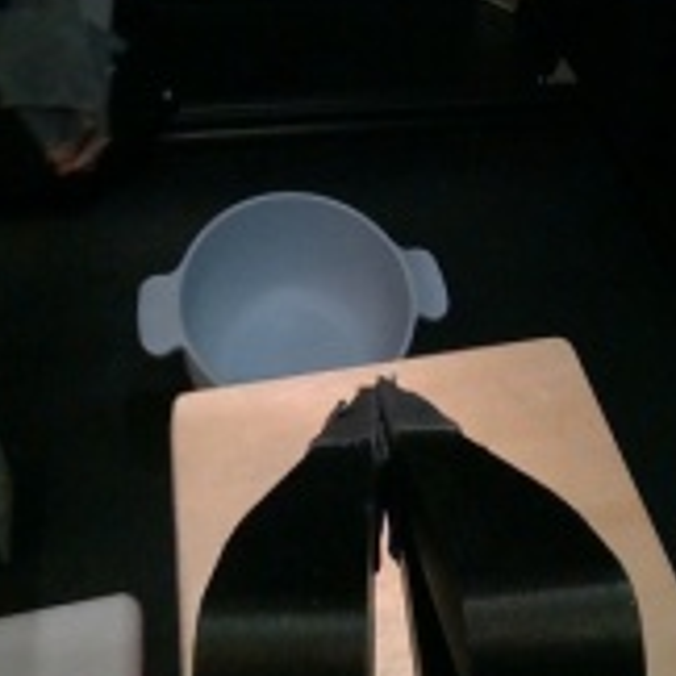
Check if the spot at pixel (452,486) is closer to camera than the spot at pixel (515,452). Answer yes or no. Yes
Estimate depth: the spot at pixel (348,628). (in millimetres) 73
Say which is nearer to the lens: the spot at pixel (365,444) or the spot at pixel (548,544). spot at pixel (548,544)
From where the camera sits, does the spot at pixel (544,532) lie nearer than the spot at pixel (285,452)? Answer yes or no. Yes
